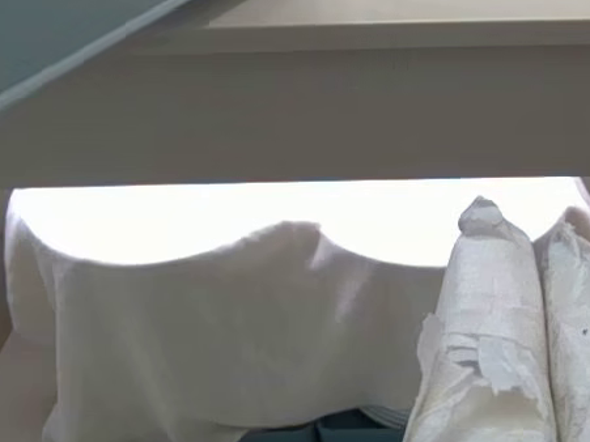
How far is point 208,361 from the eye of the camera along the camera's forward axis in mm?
794

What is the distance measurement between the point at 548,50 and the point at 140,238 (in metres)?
0.429

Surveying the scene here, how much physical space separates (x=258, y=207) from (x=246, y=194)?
2.4cm

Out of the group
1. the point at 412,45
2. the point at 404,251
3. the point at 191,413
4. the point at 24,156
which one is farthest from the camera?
the point at 191,413

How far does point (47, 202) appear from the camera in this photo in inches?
32.70

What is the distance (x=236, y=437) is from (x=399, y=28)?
499 mm

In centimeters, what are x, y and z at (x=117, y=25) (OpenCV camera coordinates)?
(-8.2, -9.3, 44.8)

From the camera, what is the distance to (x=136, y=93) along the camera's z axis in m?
0.526

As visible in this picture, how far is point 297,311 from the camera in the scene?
75.9 centimetres

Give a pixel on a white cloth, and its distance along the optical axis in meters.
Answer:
(200, 351), 0.791 meters

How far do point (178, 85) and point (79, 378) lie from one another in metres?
0.395

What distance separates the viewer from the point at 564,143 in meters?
0.510

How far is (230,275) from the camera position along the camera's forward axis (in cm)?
75.9

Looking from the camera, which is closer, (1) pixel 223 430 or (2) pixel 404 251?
(2) pixel 404 251

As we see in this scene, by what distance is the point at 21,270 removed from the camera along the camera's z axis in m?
0.863

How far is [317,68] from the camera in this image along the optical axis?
501mm

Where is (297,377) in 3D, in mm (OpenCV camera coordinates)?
(4, 143, 784)

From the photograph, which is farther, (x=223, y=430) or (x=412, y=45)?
(x=223, y=430)
